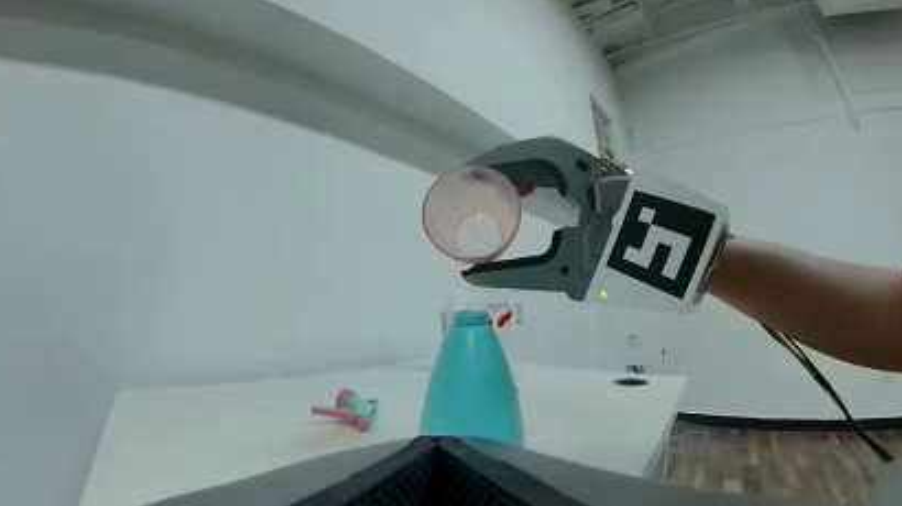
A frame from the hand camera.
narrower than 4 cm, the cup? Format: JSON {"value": false}
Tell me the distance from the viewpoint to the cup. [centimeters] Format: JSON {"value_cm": 26.8}
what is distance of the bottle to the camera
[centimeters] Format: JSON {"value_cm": 21.4}
